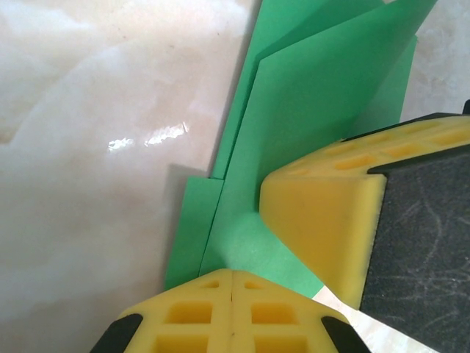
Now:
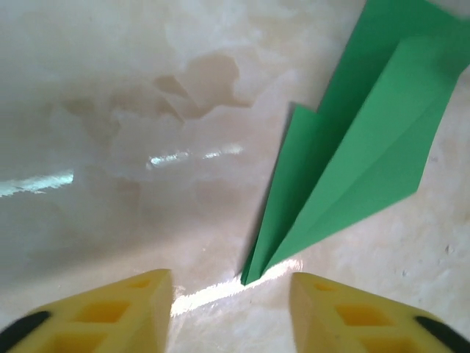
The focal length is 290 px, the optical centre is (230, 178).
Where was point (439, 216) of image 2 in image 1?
hidden
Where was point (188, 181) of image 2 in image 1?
out of view
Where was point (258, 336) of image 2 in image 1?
out of view
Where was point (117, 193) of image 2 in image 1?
out of view
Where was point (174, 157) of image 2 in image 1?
out of view
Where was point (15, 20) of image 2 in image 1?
out of view
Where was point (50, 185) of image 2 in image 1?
out of view
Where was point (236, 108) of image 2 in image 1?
out of view
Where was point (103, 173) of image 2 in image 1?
out of view
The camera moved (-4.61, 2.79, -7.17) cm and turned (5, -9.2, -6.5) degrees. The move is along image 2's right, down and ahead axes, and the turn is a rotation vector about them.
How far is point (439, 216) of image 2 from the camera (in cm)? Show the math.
Same point in image 1: hidden, so can't triangulate
Estimated depth ~ 20.1 cm
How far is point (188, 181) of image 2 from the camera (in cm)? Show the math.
Same point in image 1: out of view, so can't triangulate
Estimated depth ~ 13.1 cm
